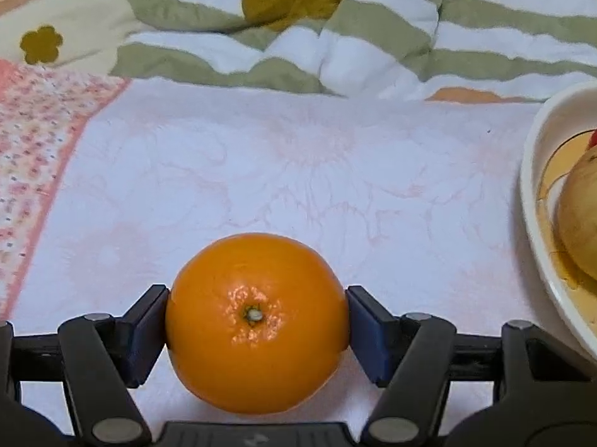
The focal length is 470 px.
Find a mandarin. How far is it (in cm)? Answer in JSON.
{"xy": [255, 311], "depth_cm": 11.2}
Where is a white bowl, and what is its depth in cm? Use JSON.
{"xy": [588, 107], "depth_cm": 23.2}
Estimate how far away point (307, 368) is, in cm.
11.1
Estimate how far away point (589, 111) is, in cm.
23.3
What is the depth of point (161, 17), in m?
0.634
